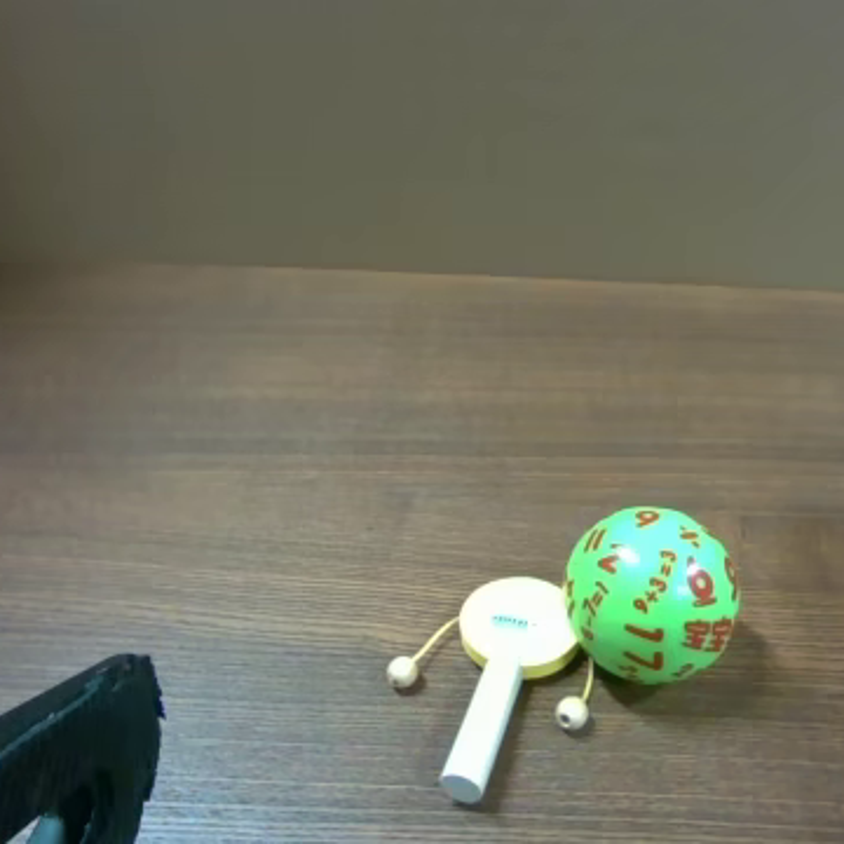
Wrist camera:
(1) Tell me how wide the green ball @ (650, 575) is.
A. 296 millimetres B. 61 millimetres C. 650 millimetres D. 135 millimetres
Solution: B.
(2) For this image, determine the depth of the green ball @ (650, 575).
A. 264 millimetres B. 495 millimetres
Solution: A.
